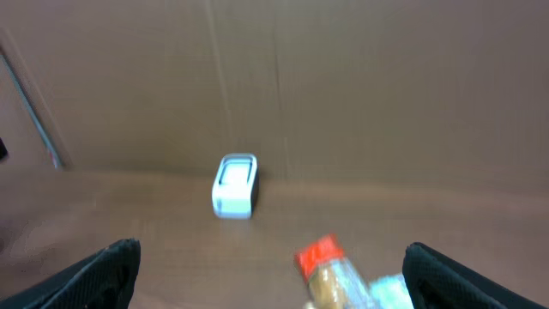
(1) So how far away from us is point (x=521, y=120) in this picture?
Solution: It's 53.5 cm away.
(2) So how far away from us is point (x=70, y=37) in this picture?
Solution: It's 73.5 cm away.
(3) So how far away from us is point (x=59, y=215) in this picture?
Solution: It's 70.6 cm away.
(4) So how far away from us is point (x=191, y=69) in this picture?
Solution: It's 67.8 cm away.
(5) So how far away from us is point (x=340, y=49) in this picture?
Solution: It's 56.5 cm away.
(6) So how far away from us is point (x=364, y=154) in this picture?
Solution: It's 65.9 cm away.
